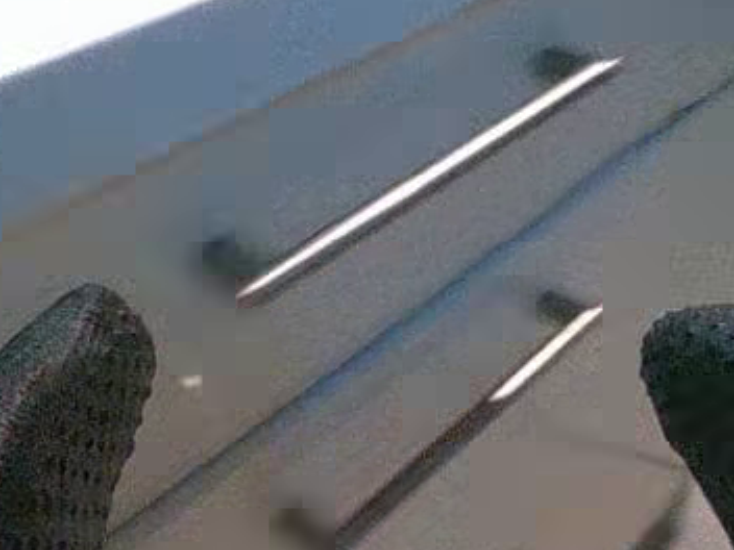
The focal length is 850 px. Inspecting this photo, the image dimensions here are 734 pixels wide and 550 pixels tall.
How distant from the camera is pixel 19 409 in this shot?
73mm

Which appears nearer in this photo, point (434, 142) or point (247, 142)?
point (247, 142)

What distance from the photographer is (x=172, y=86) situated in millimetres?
213

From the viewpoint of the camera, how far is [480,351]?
0.406m

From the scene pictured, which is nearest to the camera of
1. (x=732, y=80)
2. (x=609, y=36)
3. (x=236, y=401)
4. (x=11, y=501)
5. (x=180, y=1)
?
(x=11, y=501)

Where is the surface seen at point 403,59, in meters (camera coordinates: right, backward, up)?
(0.012, -0.280, 0.071)

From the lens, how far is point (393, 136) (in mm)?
291

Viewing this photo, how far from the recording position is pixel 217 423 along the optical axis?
0.283m

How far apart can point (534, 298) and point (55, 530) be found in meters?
0.373

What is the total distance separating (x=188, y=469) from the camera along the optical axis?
282 mm

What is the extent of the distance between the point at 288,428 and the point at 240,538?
0.154ft

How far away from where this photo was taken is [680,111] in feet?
1.562

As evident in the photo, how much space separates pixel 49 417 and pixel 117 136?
14.3 cm

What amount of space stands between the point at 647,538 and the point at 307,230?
2.573ft

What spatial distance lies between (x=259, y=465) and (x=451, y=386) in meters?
0.117

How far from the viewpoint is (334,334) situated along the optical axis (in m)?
0.314

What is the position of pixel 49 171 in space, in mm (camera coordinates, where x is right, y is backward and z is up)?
(-75, -198, 24)

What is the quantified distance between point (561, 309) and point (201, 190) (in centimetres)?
27.1

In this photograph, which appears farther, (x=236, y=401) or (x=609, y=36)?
(x=609, y=36)

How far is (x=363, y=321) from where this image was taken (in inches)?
12.87

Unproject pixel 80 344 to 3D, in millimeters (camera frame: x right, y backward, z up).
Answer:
(-29, -85, -7)

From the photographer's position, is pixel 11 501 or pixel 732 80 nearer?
pixel 11 501

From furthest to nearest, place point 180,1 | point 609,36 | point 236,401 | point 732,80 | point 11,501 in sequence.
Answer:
point 732,80, point 609,36, point 236,401, point 180,1, point 11,501
